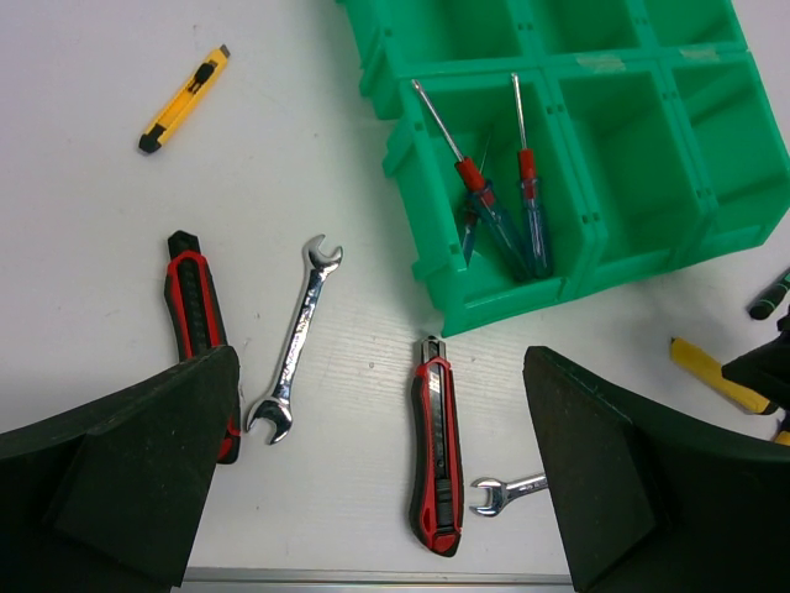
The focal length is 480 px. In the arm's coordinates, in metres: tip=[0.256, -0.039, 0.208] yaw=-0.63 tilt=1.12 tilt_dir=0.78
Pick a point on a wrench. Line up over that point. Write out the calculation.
Wrench: pixel (273, 408)
Spot straight below the gripper: (302, 385)
Error right in the image ≈ -0.020 m
Error up in the image ≈ -0.017 m
Image right, in the arm's axes = (cos(yaw), sin(yaw)) = (cos(-0.63), sin(-0.63)) = (0.808, -0.589)
Image up, in the arm's axes = (-sin(yaw), cos(yaw)) = (0.589, 0.808)
Move = error right · image right + error up · image up = -0.020 · (0.808, -0.589) + (-0.017) · (0.589, 0.808) = (-0.026, -0.002) m
Target = tip + move = (0.256, -0.039) + (-0.026, -0.002) = (0.230, -0.041) m
Length of the move = √((-0.026)² + (-0.002)²) = 0.026 m
Lined up already (within 0.02 m)? 0.026 ≥ 0.02, so no
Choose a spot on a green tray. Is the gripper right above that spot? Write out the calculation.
Green tray: pixel (654, 132)
Spot straight below the gripper: (302, 385)
Error right in the image ≈ 0.281 m
Error up in the image ≈ 0.210 m
Image right, in the arm's axes = (cos(yaw), sin(yaw)) = (cos(-0.63), sin(-0.63)) = (0.808, -0.589)
Image up, in the arm's axes = (-sin(yaw), cos(yaw)) = (0.589, 0.808)
Move = error right · image right + error up · image up = 0.281 · (0.808, -0.589) + 0.210 · (0.589, 0.808) = (0.351, 0.004) m
Target = tip + move = (0.256, -0.039) + (0.351, 0.004) = (0.607, -0.035) m
Length of the move = √(0.351² + 0.004²) = 0.351 m
Lined up (within 0.02 m)? 0.351 ≥ 0.02, so no
